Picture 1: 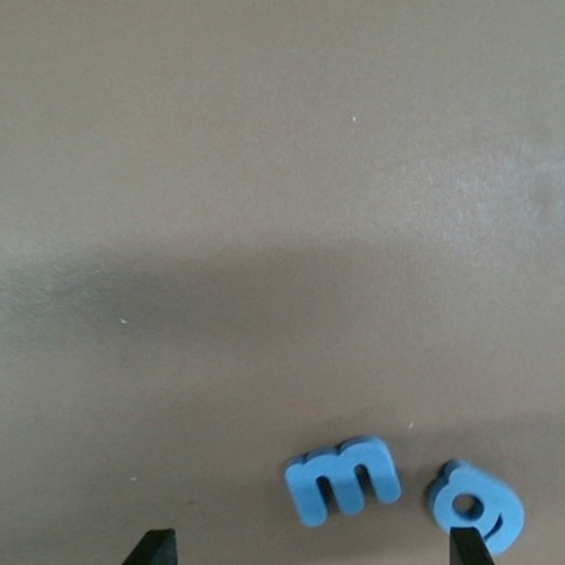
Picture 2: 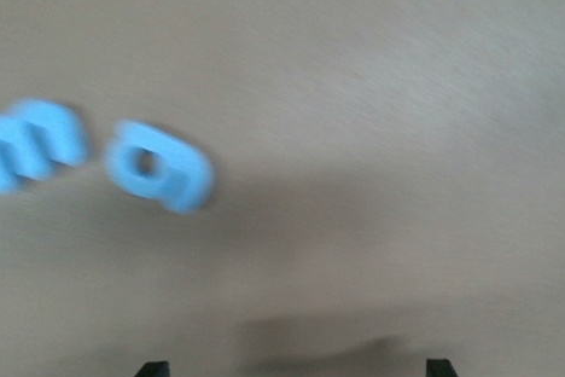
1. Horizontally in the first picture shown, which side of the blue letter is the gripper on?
Left.
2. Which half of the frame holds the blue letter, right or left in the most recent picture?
Left.
